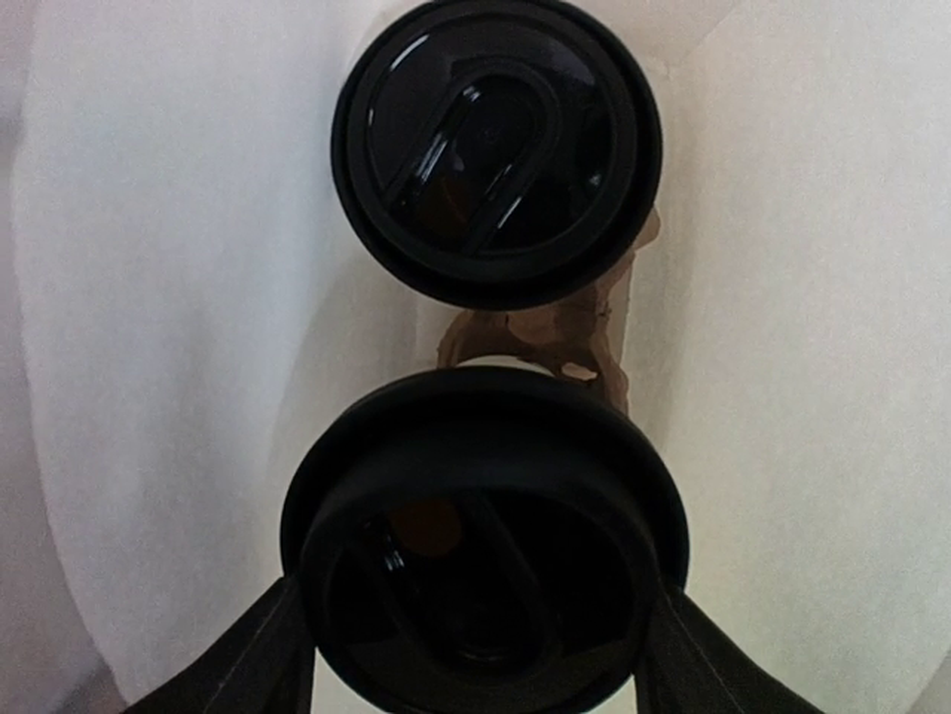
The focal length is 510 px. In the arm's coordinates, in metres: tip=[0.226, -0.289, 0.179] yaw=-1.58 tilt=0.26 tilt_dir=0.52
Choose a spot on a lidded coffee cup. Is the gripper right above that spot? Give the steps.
Lidded coffee cup: at (485, 551)
Going straight down, the gripper lands at: (472, 606)
Gap right in the picture ~ 0.002 m
Gap up in the picture ~ 0.016 m
Picture right, in the arm's axes = (cos(yaw), sin(yaw)) = (cos(-1.58), sin(-1.58)) = (-0.009, -1.000)
Picture up, in the arm's axes = (-sin(yaw), cos(yaw)) = (1.000, -0.009)
Move = gap right * picture right + gap up * picture up = 0.002 * (-0.009, -1.000) + 0.016 * (1.000, -0.009) = (0.016, -0.002) m
Target = tip + move = (0.226, -0.289) + (0.016, -0.002) = (0.242, -0.291) m
Length of the move = sqrt(0.016**2 + (-0.002)**2) = 0.016 m
Lined up (within 0.02 m)? 0.016 < 0.02, so yes
